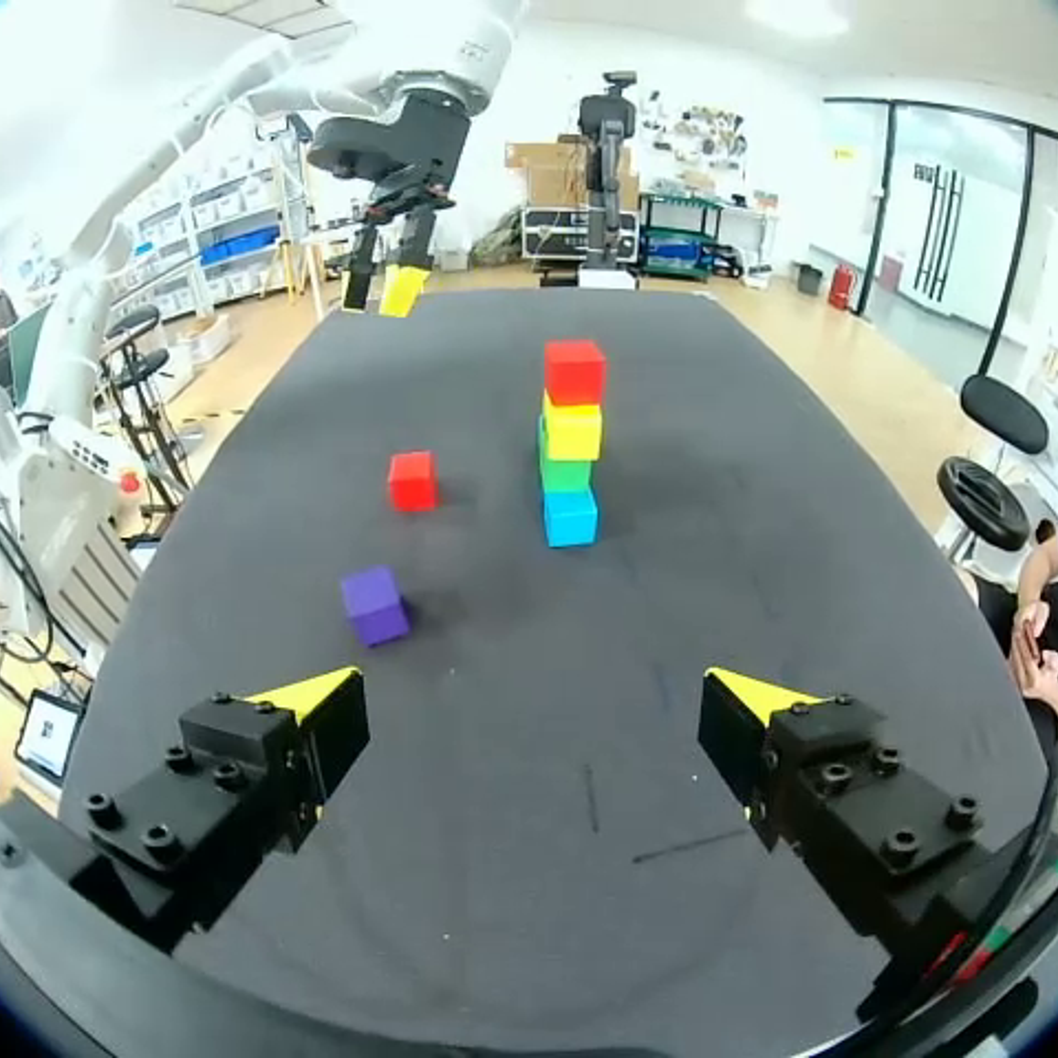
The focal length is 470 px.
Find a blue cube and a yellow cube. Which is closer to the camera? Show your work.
Blue cube: at (571, 512), depth ≈ 29.4 cm
Yellow cube: at (571, 428), depth ≈ 26.5 cm
Compare the depths: 26.5 < 29.4
Answer: yellow cube
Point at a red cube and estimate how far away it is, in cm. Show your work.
Position in the image: (571, 358)
Endpoints: (545, 372), (605, 372)
Apparent size = 605 − 545 = 60 px
Real size ≈ 3.4 cm
Depth = focal length × real size ÷ apparent size = 470 × 3.4 ÷ 60 = 26.6 cm
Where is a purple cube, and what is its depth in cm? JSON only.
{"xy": [375, 616], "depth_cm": 23.4}
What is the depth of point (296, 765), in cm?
6.5
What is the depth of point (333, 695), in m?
0.086
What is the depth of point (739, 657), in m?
0.247
